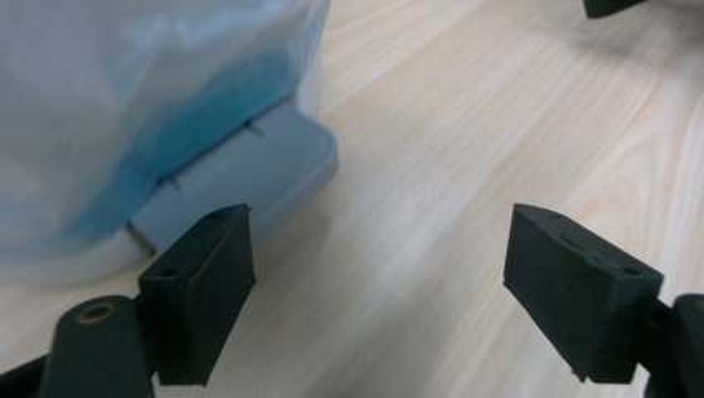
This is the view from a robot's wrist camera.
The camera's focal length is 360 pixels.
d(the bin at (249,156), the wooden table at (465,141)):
104 mm
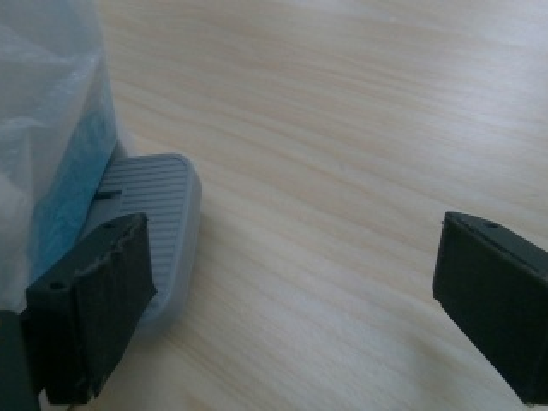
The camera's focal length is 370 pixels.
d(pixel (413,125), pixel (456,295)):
103 mm
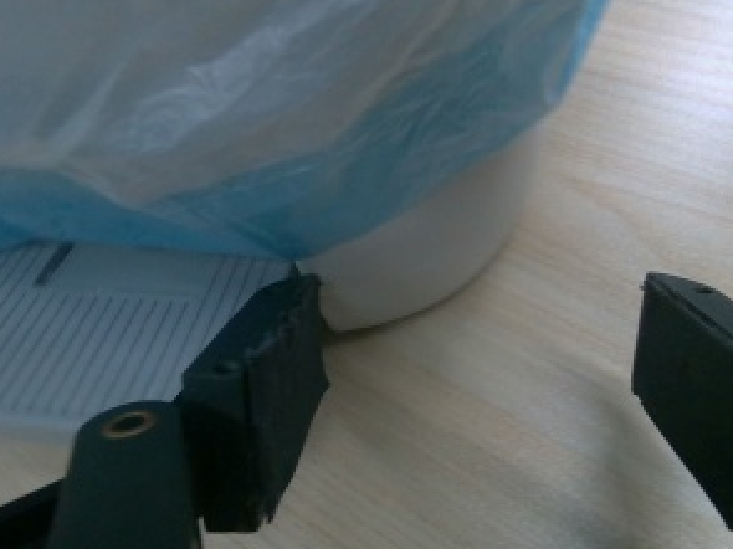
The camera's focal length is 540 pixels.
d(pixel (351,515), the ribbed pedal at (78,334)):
67 mm
